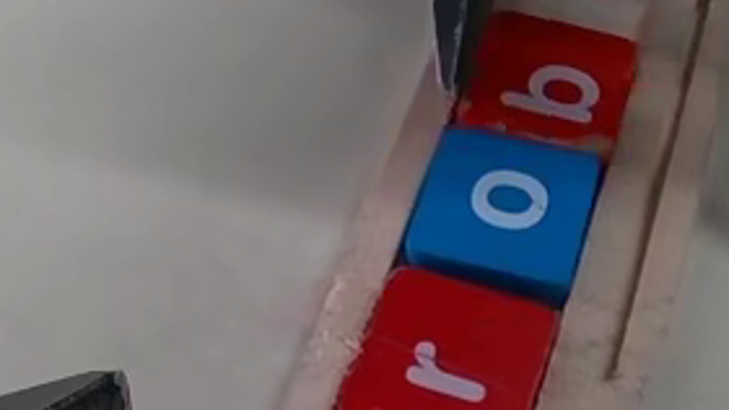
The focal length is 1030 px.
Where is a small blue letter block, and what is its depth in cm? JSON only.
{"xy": [501, 216], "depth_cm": 18.8}
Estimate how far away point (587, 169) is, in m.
0.193
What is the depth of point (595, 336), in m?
0.181
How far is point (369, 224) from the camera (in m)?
0.193
